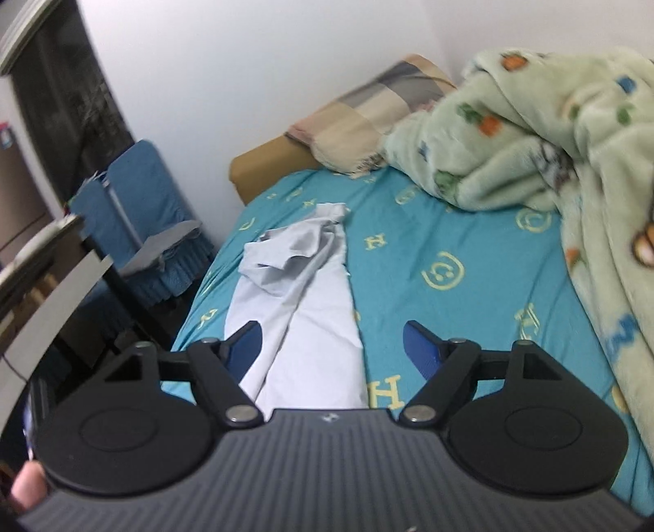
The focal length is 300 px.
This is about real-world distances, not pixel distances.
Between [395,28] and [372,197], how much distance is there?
90.3cm

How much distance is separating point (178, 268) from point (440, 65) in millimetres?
1484

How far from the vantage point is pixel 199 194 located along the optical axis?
4.722ft

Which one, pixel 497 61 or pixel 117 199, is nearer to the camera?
pixel 497 61

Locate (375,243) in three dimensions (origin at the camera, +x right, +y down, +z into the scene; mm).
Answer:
(86, -22, 600)

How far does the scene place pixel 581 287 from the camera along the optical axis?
27.6 centimetres

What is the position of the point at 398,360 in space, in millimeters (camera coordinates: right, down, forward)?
(81, 130, 354)

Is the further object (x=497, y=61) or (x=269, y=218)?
(x=269, y=218)

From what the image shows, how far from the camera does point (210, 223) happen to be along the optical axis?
1.522 meters

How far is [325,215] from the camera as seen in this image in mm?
709

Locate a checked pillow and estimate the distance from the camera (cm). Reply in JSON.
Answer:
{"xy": [376, 110], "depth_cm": 102.7}

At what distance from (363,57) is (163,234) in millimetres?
1257

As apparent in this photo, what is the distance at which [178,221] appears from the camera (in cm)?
142.5

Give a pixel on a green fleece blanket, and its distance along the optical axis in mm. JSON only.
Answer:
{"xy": [572, 135], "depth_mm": 318}

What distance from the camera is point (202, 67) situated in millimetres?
1115

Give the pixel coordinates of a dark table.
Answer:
(49, 278)

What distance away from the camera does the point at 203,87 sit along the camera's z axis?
3.821ft

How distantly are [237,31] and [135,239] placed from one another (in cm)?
124.8

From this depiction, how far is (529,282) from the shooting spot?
0.360 meters

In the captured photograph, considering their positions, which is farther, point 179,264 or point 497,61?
point 179,264
